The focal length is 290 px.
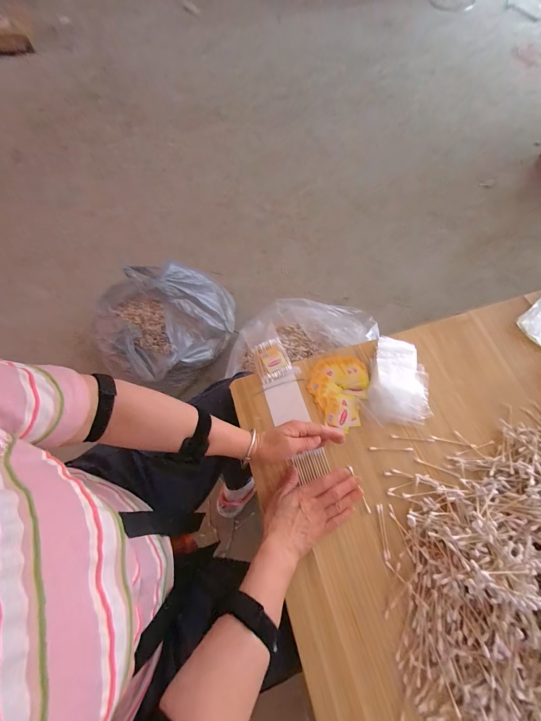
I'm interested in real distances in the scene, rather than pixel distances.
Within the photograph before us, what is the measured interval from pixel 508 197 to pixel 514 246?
323mm

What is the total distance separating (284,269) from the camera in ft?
4.467

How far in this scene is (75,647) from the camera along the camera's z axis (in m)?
0.180

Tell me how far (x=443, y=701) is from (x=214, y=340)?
0.887 meters

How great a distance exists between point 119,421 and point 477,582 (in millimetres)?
469

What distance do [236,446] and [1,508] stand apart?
24.6 cm

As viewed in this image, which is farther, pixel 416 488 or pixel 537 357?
pixel 537 357

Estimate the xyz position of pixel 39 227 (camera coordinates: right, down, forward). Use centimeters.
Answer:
(-85.3, -49.0, 106.3)

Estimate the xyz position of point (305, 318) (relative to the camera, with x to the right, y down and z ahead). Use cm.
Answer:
(11.4, -13.7, 92.6)

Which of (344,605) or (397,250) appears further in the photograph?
(397,250)

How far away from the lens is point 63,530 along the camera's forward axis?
209 mm

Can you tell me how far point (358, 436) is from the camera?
0.473 m

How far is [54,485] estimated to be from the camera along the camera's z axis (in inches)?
9.23

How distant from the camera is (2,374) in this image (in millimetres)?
245

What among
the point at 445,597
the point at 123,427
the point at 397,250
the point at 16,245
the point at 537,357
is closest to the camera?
the point at 123,427

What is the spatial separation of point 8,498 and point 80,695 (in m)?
0.126

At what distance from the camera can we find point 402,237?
1.360 meters

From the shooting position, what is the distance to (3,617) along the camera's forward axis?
6.20 inches

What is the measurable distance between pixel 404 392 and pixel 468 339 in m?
0.186

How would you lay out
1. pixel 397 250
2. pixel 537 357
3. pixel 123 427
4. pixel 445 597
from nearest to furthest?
pixel 123 427, pixel 445 597, pixel 537 357, pixel 397 250

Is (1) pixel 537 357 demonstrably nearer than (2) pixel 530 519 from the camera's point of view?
No

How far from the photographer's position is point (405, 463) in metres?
0.453

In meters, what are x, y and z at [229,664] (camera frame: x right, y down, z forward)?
(-0.039, 0.284, 0.269)
